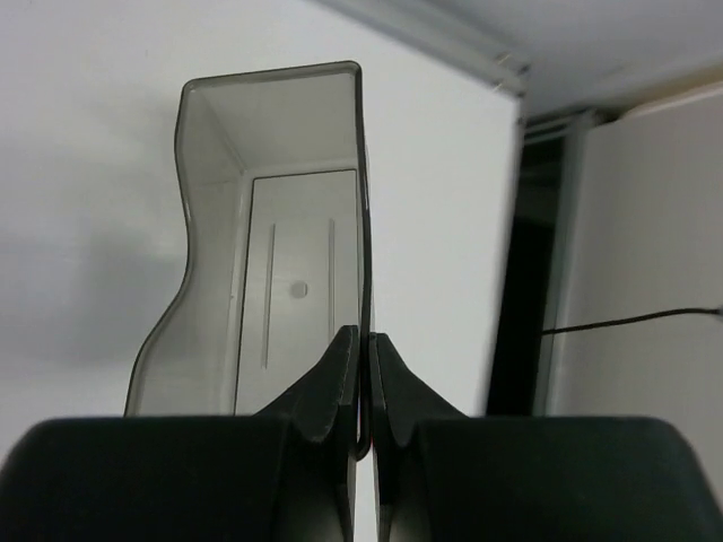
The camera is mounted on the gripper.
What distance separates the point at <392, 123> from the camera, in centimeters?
~39.5 centimeters
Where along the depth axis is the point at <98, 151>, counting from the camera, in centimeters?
~27.9 centimeters
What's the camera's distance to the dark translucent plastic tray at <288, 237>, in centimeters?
~22.6 centimeters
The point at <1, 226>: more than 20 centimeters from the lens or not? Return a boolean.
true
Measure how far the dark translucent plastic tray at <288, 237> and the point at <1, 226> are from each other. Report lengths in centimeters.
~17.7 centimeters
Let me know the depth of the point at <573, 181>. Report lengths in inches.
~24.9 inches
